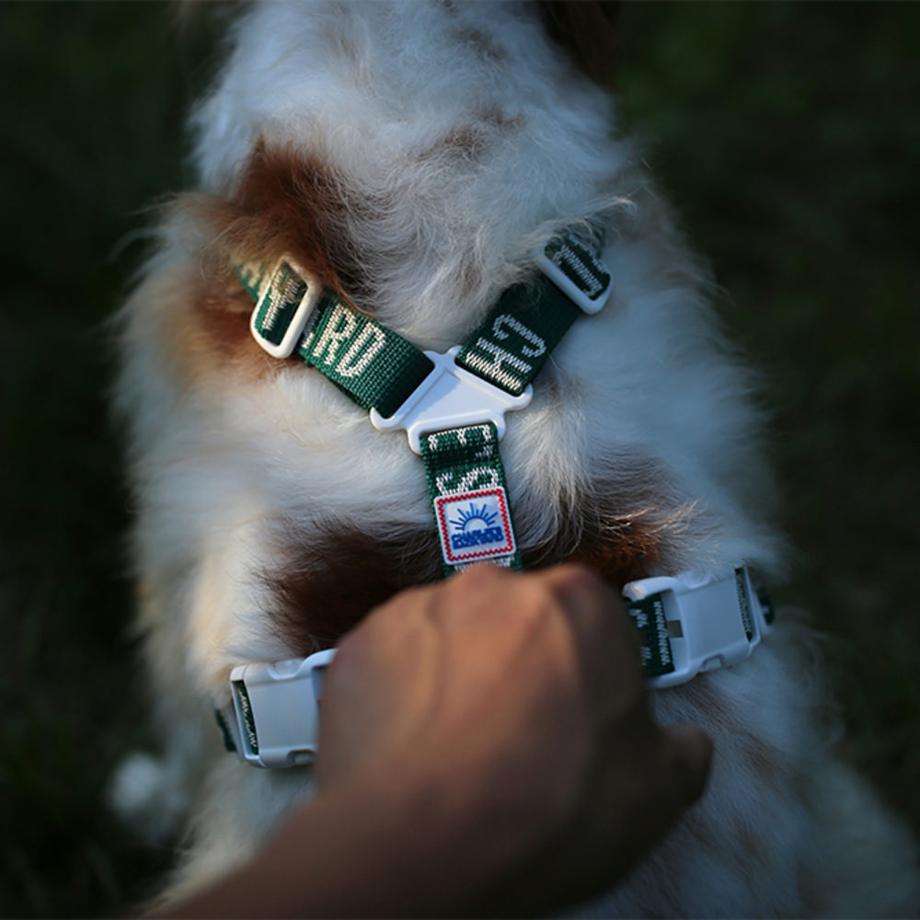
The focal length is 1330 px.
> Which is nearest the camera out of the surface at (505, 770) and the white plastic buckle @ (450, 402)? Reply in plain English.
The surface at (505, 770) is the nearer one.
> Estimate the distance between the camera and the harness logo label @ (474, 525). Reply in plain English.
41.7 centimeters, roughly.
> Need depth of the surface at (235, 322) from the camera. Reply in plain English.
Estimated at 47.2 centimeters.
